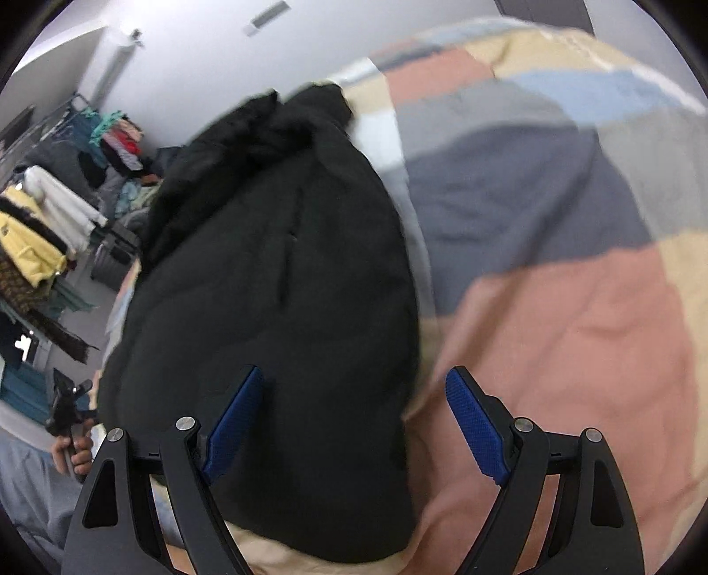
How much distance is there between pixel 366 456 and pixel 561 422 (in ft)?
0.29

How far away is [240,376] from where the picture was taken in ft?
0.34

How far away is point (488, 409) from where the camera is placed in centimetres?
7.8

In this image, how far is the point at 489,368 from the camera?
11.3cm

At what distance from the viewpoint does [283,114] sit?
0.861 ft

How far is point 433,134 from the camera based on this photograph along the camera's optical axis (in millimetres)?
222

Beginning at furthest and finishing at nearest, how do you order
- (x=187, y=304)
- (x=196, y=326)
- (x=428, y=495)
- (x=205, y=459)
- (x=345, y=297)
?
(x=187, y=304) → (x=196, y=326) → (x=345, y=297) → (x=428, y=495) → (x=205, y=459)

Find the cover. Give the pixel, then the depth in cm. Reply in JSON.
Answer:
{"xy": [575, 354], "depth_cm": 9.2}

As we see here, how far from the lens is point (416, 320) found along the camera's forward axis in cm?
13.5

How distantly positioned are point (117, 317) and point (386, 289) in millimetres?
1024

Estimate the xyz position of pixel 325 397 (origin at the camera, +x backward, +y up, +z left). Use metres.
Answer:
(-0.114, -0.045, 0.011)

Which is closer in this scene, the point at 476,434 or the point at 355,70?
the point at 476,434

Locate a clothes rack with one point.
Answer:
(53, 221)

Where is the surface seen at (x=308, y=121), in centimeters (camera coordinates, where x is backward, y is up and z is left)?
(-24.3, 18.3, 4.5)

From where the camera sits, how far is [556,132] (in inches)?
5.70

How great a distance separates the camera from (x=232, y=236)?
233 millimetres

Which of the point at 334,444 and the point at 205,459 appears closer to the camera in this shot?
the point at 205,459

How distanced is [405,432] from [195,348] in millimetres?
141

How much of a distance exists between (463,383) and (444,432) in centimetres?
2.9
